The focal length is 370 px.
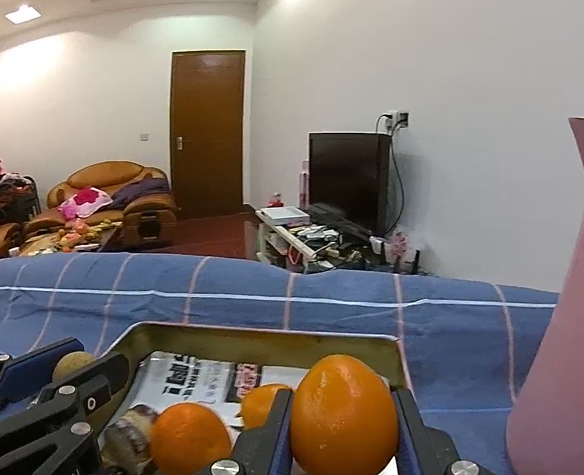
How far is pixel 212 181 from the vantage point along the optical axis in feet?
14.545

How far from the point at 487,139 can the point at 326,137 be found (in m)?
0.986

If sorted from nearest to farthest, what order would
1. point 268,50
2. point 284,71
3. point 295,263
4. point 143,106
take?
point 295,263 → point 284,71 → point 268,50 → point 143,106

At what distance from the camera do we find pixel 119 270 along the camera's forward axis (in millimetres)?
345

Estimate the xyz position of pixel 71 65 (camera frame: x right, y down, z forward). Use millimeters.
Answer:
(-2669, -2180, 3446)

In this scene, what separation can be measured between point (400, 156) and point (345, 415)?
163.4 cm

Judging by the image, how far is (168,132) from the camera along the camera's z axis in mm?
4086

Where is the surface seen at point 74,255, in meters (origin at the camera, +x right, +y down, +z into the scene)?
(-0.264, 0.009, 0.386)

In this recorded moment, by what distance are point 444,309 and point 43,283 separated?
42.4cm

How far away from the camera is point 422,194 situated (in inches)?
57.48

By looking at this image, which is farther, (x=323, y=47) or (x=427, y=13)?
(x=323, y=47)

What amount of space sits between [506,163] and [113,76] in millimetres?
4245

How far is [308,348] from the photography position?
0.249 m

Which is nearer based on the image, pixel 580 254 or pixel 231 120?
pixel 580 254

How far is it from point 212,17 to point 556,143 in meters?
4.347

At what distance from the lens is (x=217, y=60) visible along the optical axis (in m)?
4.066

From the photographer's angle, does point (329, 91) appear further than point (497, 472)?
Yes

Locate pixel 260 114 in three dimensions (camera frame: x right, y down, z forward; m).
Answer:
(-0.379, -1.387, 3.940)

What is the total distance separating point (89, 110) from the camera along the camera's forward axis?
3.667 meters

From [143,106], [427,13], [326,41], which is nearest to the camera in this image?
[427,13]

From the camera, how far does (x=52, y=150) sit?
3.582 meters

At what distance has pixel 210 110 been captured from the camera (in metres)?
4.203

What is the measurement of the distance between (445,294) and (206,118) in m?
4.378
